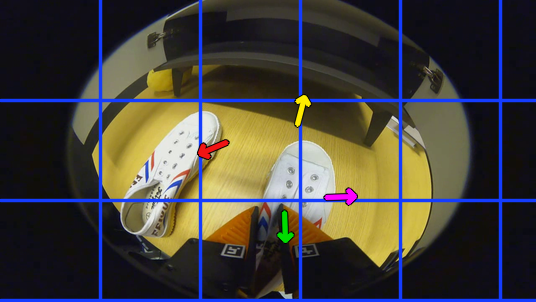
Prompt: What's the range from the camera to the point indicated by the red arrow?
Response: 5.7 inches

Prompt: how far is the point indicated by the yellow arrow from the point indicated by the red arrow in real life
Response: 9.8 inches

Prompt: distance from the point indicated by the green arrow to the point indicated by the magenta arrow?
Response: 5.8 inches

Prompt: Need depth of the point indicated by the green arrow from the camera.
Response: 3.1 inches

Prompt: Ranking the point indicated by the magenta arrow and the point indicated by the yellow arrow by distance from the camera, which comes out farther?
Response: the point indicated by the yellow arrow

